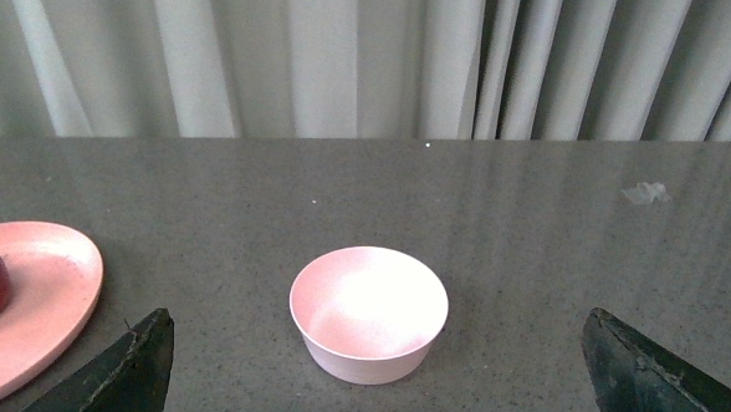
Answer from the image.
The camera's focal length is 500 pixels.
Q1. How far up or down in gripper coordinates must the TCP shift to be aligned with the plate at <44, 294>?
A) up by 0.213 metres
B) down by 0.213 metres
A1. B) down by 0.213 metres

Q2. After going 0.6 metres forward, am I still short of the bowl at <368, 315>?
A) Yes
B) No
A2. B) No

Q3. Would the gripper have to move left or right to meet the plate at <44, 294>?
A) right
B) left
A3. B) left

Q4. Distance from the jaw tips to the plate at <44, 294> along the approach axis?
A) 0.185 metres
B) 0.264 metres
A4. B) 0.264 metres

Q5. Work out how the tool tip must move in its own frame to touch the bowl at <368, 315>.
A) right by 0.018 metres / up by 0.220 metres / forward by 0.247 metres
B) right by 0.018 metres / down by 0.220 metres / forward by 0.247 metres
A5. B) right by 0.018 metres / down by 0.220 metres / forward by 0.247 metres

